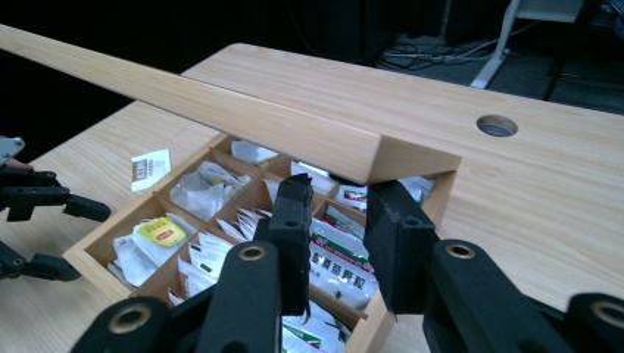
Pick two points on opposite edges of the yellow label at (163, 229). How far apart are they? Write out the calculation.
Real span ≈ 2.2 cm
Opposite edges: (155, 241), (171, 220)
Span in pixels = √((171 - 155)² + (241 - 220)²) = 26 px
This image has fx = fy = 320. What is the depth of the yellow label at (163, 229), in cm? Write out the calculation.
Distance = focal length × real span / span in pixels = 320 × 2.2 / 26 = 27.1 cm
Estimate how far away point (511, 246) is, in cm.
29.5
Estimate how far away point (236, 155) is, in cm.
32.8
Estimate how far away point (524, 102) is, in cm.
45.1
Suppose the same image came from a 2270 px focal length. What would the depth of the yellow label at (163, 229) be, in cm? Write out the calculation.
Distance = focal length × real span / span in pixels = 2270 × 2.2 / 26 = 192.1 cm
